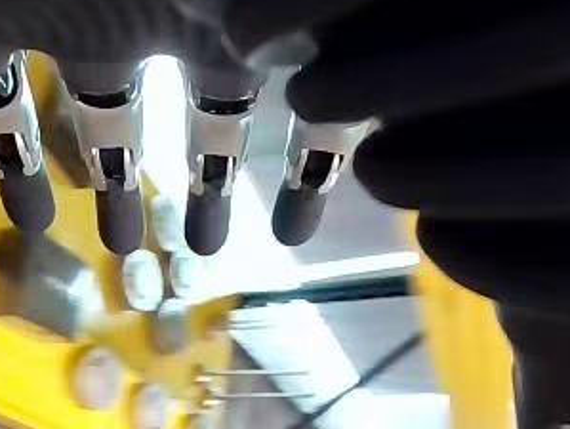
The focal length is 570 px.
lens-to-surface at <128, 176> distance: 16.1 cm.
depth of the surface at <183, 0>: 7.0 cm.
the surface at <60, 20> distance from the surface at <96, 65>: 2.0 cm.
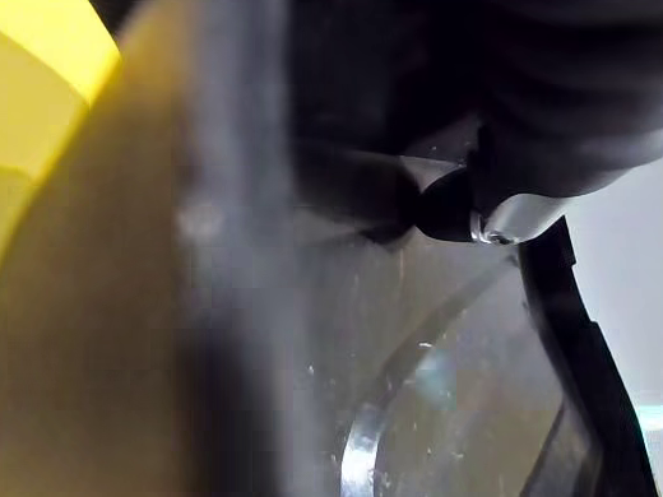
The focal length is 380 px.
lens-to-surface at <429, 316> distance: 11.4 cm.
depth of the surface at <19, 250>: 6.7 cm.
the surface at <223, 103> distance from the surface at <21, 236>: 4.1 cm.
